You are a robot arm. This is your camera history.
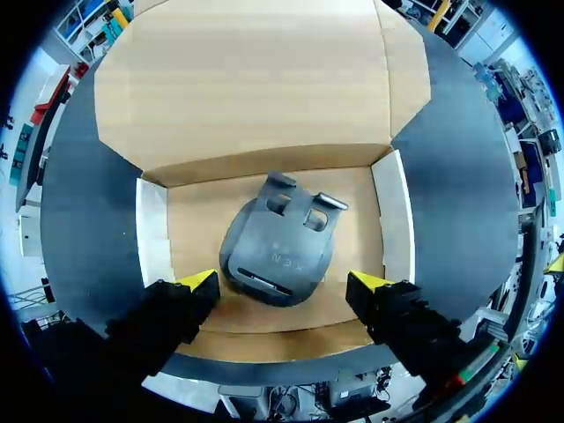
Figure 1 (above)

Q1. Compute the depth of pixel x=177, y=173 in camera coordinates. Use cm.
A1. 12.4 cm

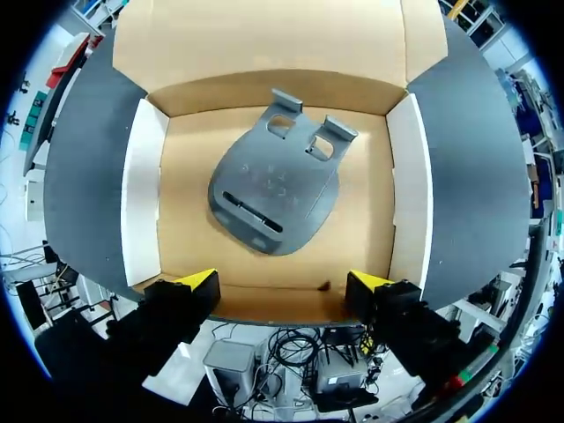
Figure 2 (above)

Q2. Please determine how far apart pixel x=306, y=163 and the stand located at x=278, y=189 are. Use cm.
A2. 2.2 cm

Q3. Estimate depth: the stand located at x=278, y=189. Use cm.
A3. 10.5 cm

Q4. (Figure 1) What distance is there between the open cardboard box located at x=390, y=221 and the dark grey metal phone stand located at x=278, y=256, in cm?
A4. 8.9 cm

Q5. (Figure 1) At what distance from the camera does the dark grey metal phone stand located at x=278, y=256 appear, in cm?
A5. 12.0 cm

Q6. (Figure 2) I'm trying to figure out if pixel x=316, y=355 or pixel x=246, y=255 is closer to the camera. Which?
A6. pixel x=246, y=255

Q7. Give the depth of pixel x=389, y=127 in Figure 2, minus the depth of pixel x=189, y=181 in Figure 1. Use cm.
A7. -2.0 cm

